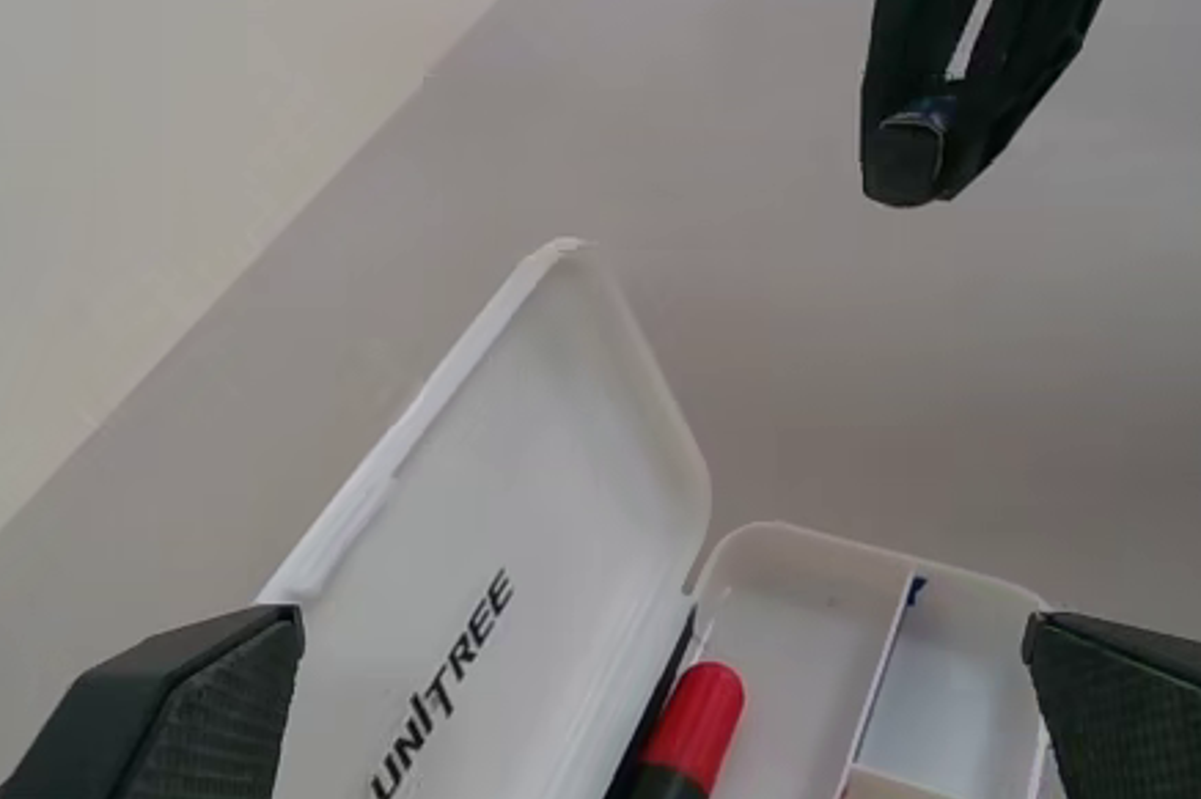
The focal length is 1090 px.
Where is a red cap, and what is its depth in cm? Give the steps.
Pixel: (704, 707)
Opposite edges: (668, 708), (731, 736)
Size in pixels = √((731 − 668)² + (736 − 708)²) = 69 px
Physical size ≈ 1.6 cm
Depth = focal length × physical size / size in pixels = 1090 × 1.6 / 69 = 25.3 cm
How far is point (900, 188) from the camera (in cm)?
24.2
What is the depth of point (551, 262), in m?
0.211
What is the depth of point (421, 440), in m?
0.178
